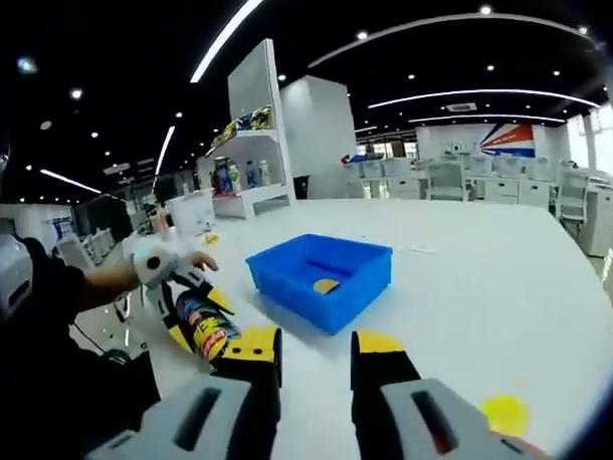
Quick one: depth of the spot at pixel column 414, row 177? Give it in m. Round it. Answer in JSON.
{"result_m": 2.17}
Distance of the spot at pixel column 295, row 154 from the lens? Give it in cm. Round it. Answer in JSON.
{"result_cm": 313}
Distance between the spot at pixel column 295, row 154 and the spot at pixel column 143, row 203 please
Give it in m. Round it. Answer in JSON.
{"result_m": 5.30}
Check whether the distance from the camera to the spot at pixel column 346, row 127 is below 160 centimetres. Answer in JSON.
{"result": false}
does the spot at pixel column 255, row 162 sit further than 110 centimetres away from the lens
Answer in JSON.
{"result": true}
